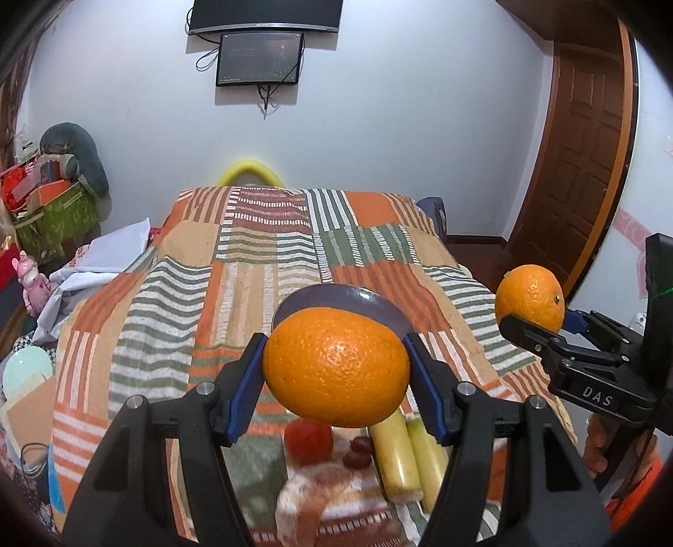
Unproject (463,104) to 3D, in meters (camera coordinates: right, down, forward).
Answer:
(0.784, -1.042, 1.229)

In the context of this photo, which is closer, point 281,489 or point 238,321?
point 281,489

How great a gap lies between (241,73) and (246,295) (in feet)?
3.572

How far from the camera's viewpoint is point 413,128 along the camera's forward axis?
4.224 ft

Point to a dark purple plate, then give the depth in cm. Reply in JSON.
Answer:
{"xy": [361, 301], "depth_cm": 38.5}

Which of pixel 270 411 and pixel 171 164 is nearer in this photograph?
pixel 270 411

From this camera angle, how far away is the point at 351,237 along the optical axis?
21.42 inches

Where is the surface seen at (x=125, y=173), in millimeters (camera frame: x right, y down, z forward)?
(-1172, -538, 992)

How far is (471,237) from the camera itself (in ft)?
6.259

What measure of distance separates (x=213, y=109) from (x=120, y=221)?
869 millimetres

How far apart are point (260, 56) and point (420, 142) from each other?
1.012 meters

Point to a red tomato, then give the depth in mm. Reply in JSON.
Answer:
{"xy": [309, 440], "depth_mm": 192}

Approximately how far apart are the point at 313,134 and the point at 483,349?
49.00 inches

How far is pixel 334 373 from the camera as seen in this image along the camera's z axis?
0.085 m

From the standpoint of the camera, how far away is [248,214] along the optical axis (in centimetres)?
53.7

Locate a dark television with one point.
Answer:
[263,16]

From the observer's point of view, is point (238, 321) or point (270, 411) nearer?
point (270, 411)

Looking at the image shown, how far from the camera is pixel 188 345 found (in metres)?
0.274

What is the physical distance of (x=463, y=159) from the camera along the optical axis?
1.474m

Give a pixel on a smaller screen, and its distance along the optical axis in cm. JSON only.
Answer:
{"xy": [260, 58], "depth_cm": 83.6}

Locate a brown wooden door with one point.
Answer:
(580, 168)

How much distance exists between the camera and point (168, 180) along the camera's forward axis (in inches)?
43.86
